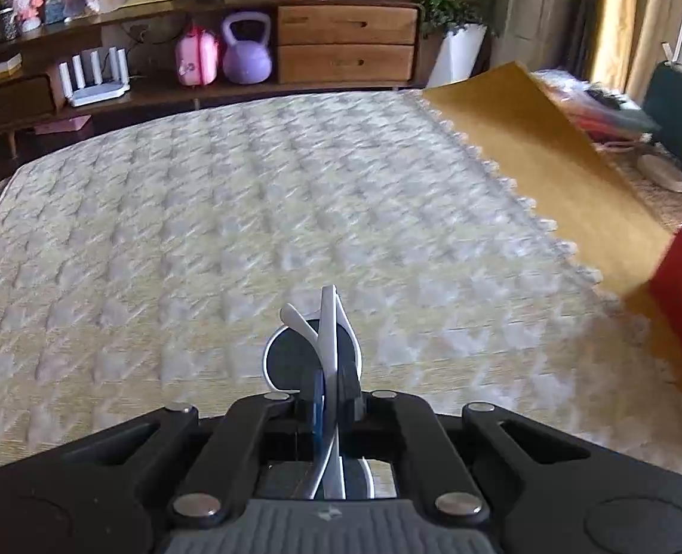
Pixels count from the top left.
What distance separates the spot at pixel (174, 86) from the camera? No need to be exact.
~58 in

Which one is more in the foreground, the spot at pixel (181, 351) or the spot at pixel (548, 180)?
the spot at pixel (181, 351)

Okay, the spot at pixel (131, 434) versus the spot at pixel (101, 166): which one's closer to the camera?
the spot at pixel (131, 434)

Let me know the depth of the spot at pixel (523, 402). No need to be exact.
~10 in

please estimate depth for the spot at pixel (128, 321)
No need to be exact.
~11 in

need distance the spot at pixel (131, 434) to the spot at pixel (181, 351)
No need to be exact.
~8 in

